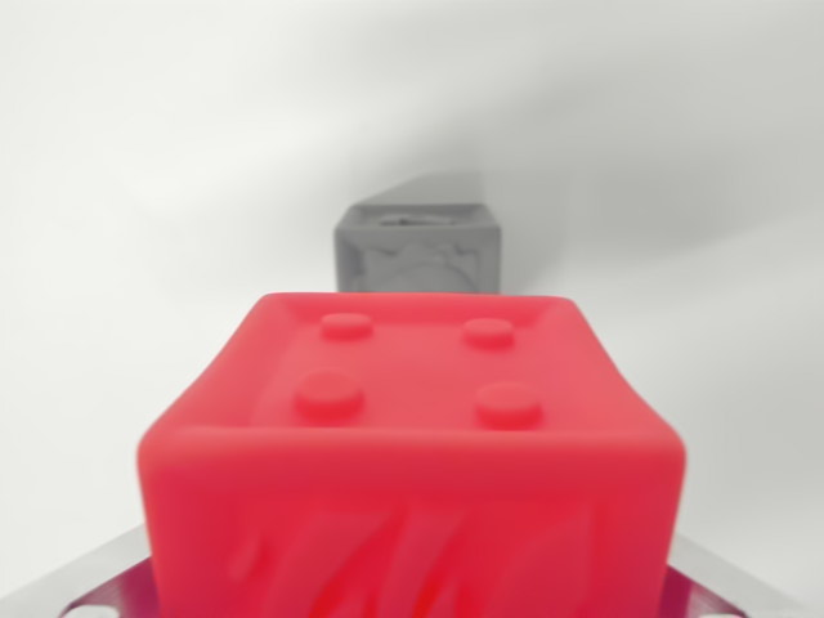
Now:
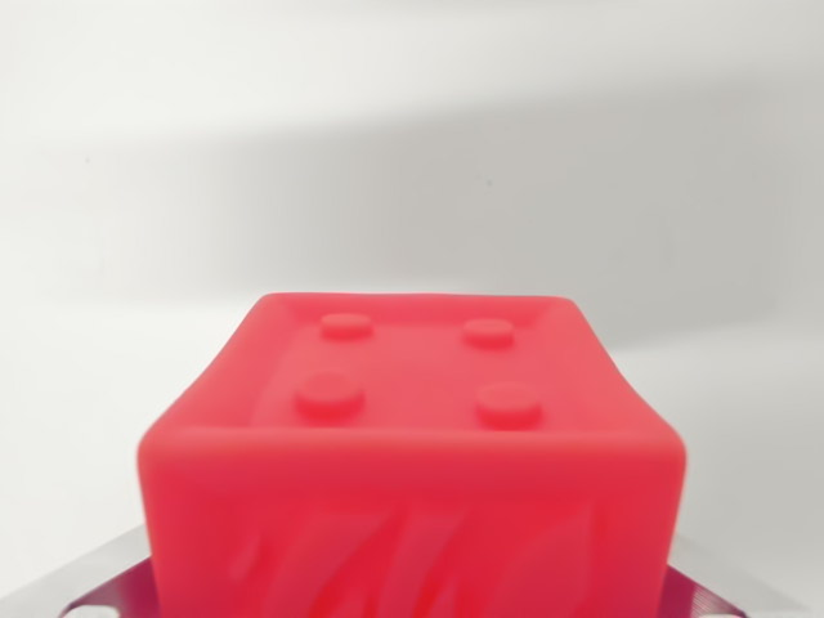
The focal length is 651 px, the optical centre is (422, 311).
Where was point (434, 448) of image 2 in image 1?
moved
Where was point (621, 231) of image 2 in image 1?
out of view
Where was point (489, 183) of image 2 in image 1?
out of view
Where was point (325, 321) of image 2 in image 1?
moved
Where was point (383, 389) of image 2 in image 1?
moved
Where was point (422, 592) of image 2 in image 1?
moved
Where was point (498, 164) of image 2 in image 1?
out of view
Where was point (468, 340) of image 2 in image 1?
moved
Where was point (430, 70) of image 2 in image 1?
out of view
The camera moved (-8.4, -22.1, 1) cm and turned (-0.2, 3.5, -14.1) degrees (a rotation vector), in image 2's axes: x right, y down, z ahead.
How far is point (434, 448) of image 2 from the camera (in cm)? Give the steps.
Match in image 1: it moved, so can't triangulate
Depth by eye: about 6.5 cm
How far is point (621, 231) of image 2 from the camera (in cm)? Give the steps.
Match in image 1: out of view, so can't triangulate
Depth by eye: about 18.6 cm
